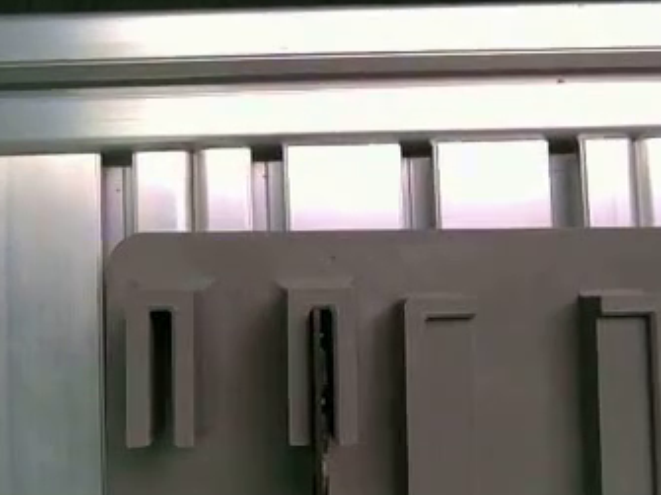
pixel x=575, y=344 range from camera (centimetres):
20
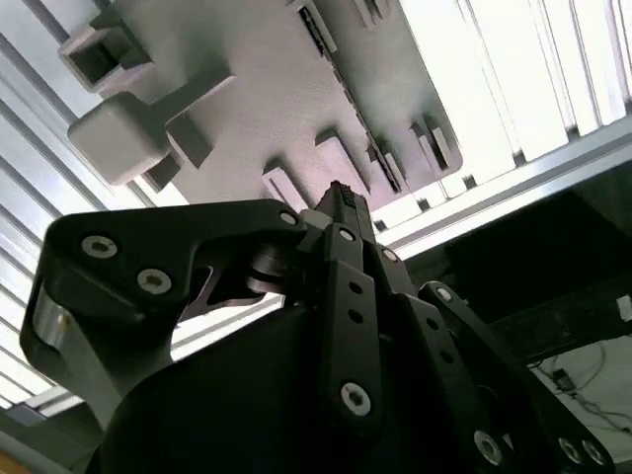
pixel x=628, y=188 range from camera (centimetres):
115
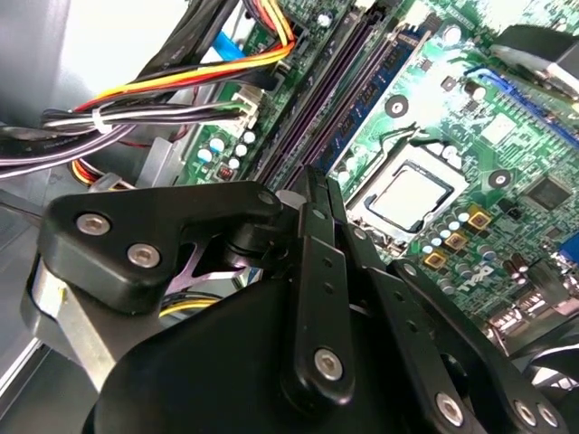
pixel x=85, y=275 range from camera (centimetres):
7
